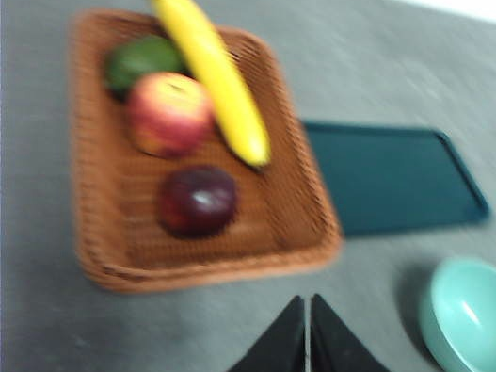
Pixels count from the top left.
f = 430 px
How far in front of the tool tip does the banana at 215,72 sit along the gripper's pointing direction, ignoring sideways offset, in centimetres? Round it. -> 32 centimetres
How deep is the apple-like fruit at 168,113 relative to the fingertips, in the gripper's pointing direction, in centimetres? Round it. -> 25 centimetres
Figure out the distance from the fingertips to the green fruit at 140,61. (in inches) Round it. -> 14 inches
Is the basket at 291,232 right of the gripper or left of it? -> Left
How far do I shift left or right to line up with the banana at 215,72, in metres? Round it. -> Left: 0.09 metres
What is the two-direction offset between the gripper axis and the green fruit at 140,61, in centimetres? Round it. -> Left: 15 centimetres, then up: 6 centimetres
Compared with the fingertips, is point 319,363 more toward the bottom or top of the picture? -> Bottom
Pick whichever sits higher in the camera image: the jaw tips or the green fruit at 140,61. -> The green fruit at 140,61
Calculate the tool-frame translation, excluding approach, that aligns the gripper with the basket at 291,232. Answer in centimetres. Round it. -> Left: 2 centimetres, then down: 9 centimetres
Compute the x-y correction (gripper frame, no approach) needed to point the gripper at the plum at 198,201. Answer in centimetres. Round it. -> Left: 8 centimetres, then down: 4 centimetres
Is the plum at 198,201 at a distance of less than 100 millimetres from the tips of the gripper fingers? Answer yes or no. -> No
